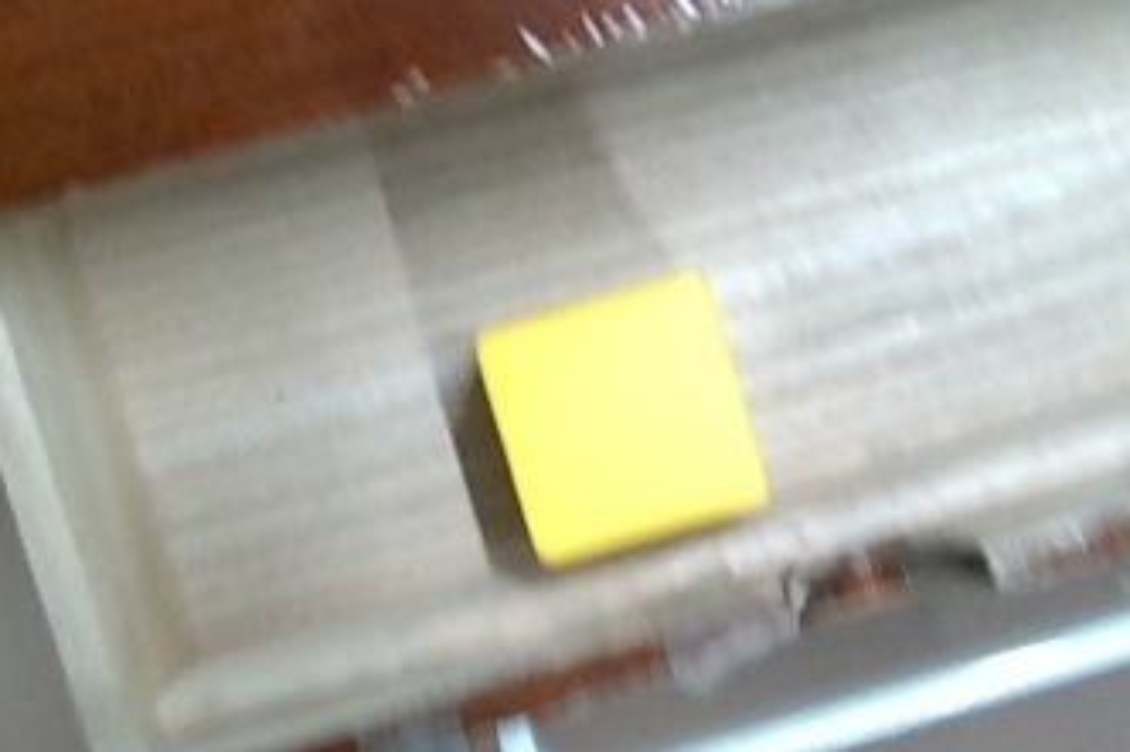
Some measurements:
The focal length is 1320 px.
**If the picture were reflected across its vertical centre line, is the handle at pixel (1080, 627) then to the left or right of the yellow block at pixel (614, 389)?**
left

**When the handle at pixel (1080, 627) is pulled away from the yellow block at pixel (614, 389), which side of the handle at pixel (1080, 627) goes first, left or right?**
right

